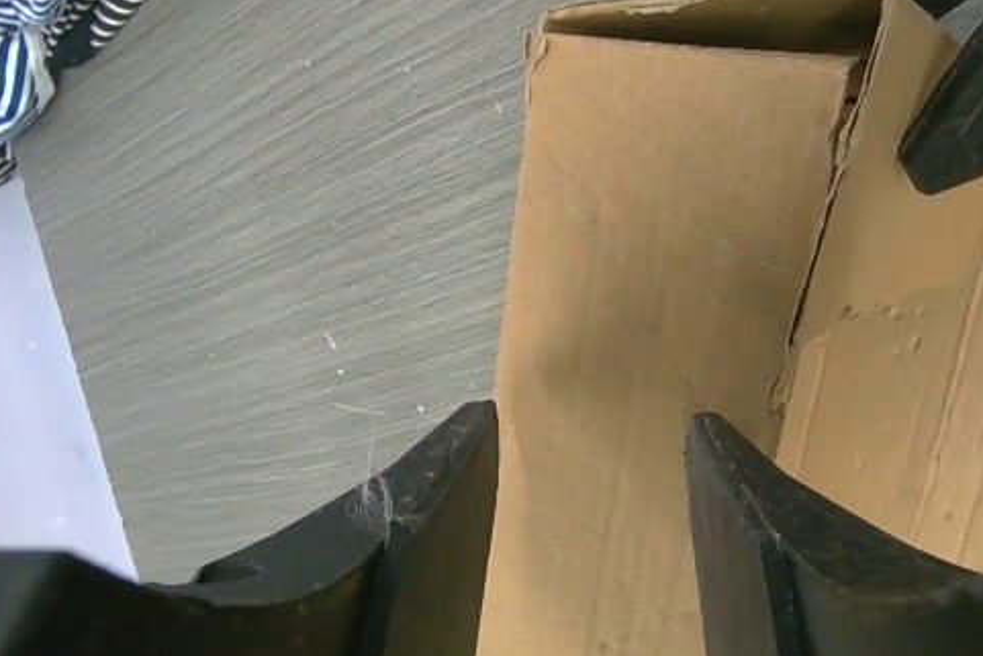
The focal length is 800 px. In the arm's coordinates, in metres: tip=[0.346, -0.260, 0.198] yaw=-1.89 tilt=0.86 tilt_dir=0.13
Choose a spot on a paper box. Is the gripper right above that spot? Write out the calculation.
Paper box: pixel (975, 360)
Where the gripper would land: (602, 407)
Error right in the image: about 0.065 m
Error up in the image: about -0.011 m, after correcting for the viewing angle (in raw pixels, the point is above the landing spot)
Image right, in the arm's axes = (cos(yaw), sin(yaw)) = (cos(-1.89), sin(-1.89)) = (-0.314, -0.949)
Image up, in the arm's axes = (-sin(yaw), cos(yaw)) = (0.949, -0.314)
Move = error right * image right + error up * image up = 0.065 * (-0.314, -0.949) + (-0.011) * (0.949, -0.314) = (-0.031, -0.058) m
Target = tip + move = (0.346, -0.260) + (-0.031, -0.058) = (0.315, -0.318) m
Length of the move = sqrt((-0.031)^2 + (-0.058)^2) = 0.066 m
Lined up (within 0.02 m)? 0.066 >= 0.02, so no
